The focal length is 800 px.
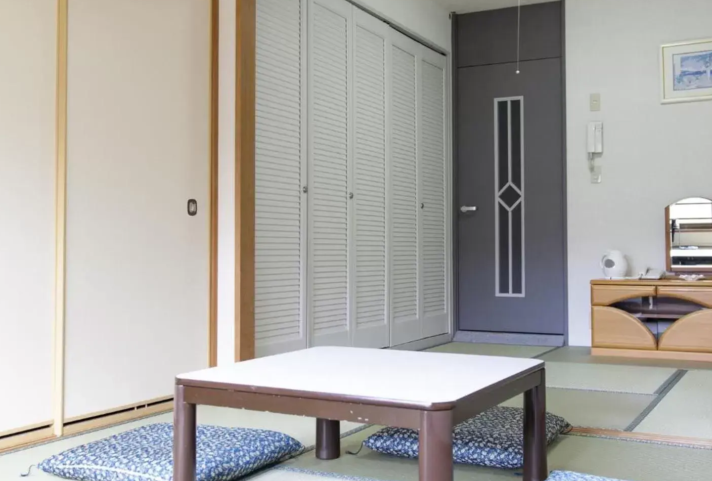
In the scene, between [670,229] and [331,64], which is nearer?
[331,64]

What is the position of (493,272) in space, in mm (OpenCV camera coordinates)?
(1134, 261, 6570)

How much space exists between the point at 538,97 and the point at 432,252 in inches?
59.4

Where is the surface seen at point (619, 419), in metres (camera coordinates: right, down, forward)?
(1.13, 0.76, 3.43)

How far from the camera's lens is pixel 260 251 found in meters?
4.29

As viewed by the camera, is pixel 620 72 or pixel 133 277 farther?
pixel 620 72

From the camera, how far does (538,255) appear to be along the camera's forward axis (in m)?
6.41

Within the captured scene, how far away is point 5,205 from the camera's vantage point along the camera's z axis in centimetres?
291

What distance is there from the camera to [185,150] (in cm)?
380

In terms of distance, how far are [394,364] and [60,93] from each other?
1.73 metres

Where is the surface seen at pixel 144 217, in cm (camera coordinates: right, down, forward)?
(-94, -10, 355)

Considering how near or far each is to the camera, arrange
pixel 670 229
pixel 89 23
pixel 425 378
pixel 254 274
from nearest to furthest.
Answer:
pixel 425 378, pixel 89 23, pixel 254 274, pixel 670 229

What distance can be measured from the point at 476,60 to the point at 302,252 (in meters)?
2.81

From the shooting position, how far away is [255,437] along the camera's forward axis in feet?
8.87

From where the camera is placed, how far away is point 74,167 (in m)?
3.19

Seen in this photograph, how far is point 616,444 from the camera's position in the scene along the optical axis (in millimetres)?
2961

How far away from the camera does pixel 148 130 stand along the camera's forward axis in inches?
141

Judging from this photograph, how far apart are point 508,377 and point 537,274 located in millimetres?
4365

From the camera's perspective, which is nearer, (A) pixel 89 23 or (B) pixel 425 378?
(B) pixel 425 378

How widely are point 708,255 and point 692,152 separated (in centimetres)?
77

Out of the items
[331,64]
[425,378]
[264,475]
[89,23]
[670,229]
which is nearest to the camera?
[425,378]

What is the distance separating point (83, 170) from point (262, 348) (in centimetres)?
149

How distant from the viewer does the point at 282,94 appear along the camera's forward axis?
14.7 ft
